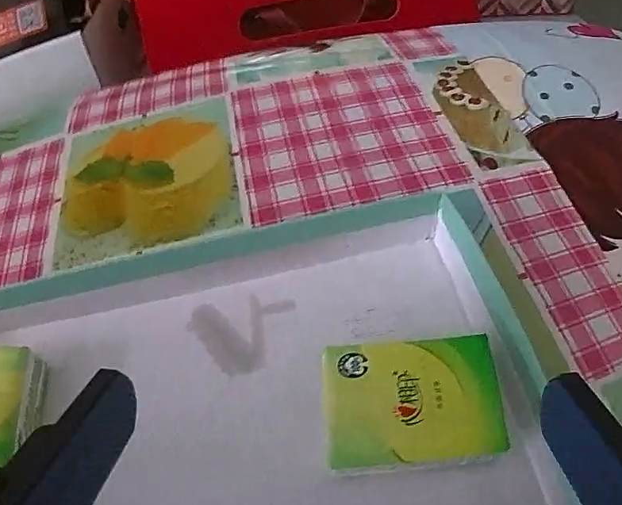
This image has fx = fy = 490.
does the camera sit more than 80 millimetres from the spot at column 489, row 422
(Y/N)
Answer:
Y.
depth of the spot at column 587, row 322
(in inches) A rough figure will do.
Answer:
8 inches.
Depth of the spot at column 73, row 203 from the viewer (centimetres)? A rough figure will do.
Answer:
27 centimetres.
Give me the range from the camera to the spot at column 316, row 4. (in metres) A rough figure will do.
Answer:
0.41 metres.
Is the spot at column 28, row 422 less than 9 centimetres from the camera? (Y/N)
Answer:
N.
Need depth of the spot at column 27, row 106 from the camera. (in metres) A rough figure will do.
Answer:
0.38 metres.
